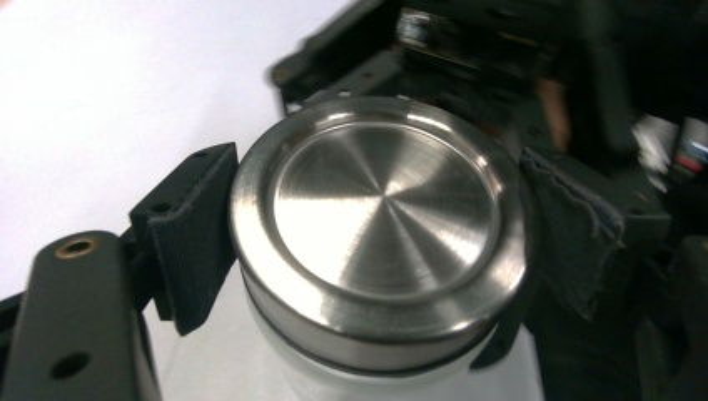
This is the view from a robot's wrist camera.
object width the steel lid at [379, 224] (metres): 0.065
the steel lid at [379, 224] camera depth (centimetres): 8.2
